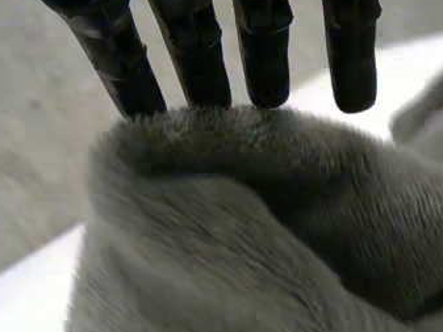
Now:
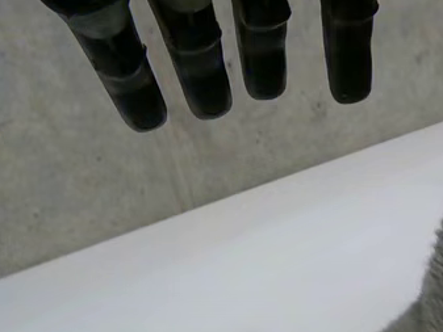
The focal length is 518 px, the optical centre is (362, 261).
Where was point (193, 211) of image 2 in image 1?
[42, 249]
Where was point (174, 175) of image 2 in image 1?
[12, 221]
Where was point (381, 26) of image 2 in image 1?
hidden
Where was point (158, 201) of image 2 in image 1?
[4, 249]
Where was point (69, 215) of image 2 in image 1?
out of view
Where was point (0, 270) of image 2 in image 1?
out of view
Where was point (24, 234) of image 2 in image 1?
out of view
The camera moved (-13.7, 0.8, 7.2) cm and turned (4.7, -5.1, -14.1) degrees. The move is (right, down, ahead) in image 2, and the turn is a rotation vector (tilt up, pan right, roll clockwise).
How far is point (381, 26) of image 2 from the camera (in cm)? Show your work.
Same point in image 1: hidden, so can't triangulate
Estimated depth: about 74.3 cm
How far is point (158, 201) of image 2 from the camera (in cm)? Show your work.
Same point in image 1: (4, 249)
Lens distortion: too large to triangulate
Estimated depth: about 60.6 cm
